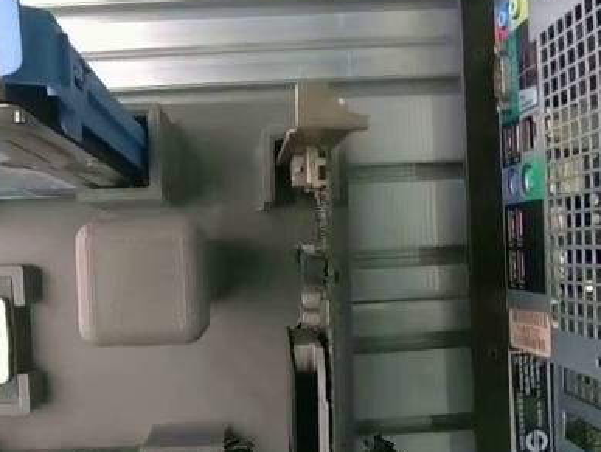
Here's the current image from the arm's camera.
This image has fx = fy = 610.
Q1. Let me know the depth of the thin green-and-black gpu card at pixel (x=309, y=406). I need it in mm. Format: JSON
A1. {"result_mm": 202}

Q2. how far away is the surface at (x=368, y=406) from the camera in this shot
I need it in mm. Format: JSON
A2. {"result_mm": 284}

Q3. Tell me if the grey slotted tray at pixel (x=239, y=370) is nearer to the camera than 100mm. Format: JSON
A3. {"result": false}

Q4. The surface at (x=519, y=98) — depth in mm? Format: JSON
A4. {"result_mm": 254}

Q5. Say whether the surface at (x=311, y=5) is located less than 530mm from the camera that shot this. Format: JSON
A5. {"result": true}

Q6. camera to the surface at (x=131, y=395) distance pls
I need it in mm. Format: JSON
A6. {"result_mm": 272}

